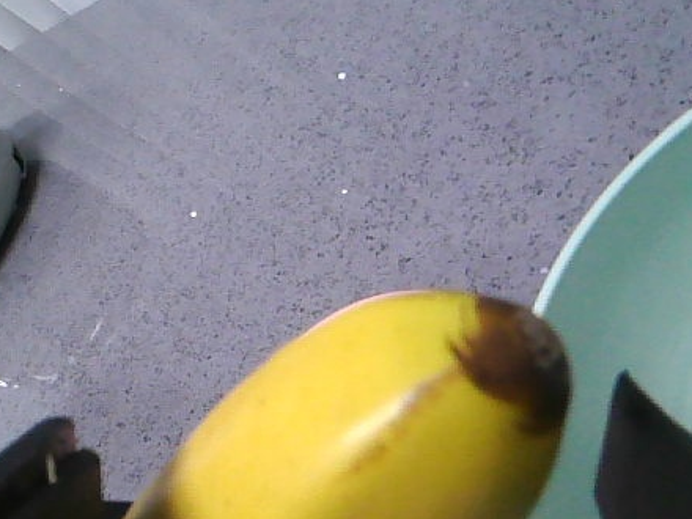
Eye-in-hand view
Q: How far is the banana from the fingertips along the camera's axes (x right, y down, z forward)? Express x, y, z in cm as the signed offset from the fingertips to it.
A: 0.3, -1.1, -3.4
